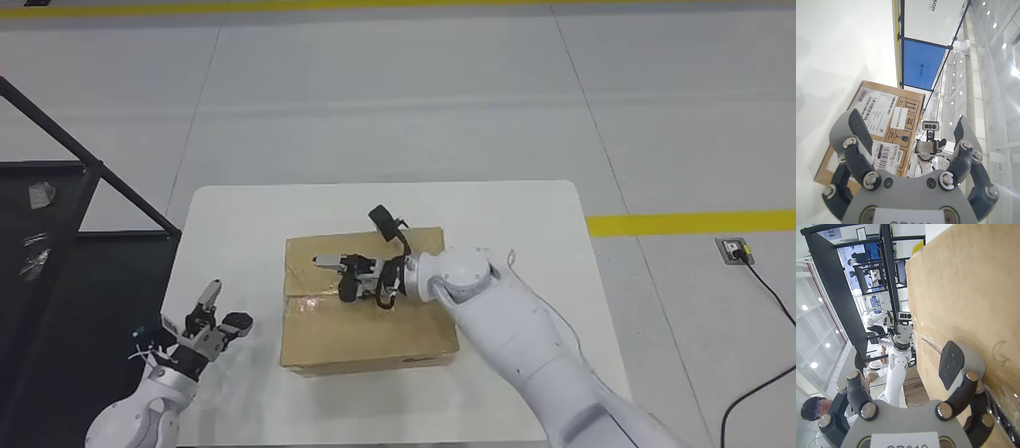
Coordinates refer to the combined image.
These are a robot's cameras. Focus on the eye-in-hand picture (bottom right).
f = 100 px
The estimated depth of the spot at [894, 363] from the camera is 0.43 meters.
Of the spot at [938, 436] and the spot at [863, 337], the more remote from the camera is the spot at [863, 337].
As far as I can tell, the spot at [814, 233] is 0.43 meters from the camera.
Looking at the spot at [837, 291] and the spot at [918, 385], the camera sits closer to the spot at [837, 291].
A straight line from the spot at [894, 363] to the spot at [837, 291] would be 0.55 meters long.
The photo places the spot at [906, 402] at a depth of 0.82 meters.
